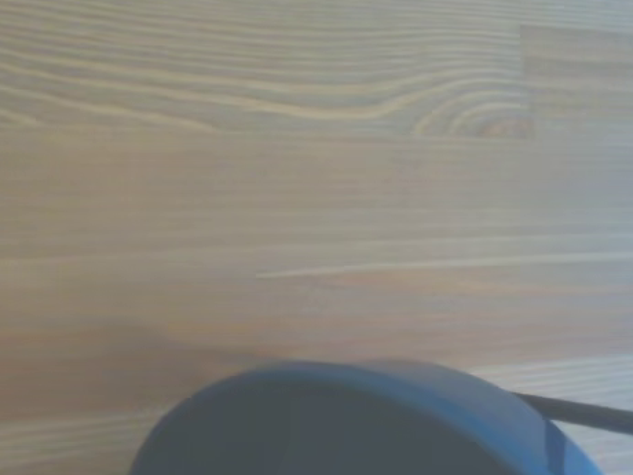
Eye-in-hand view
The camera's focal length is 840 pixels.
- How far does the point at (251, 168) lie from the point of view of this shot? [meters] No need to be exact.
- Somewhere near 0.27 meters.
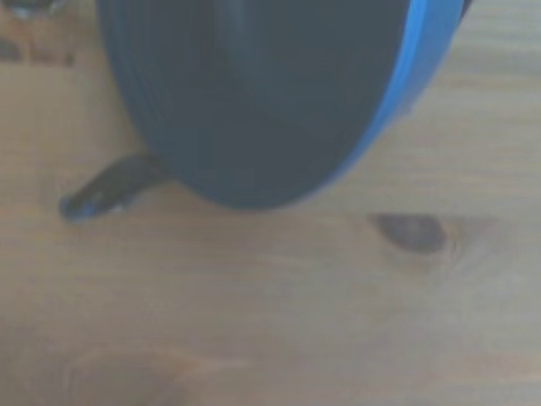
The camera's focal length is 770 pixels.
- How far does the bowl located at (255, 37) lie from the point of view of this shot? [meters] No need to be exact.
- Somewhere near 0.27 meters.
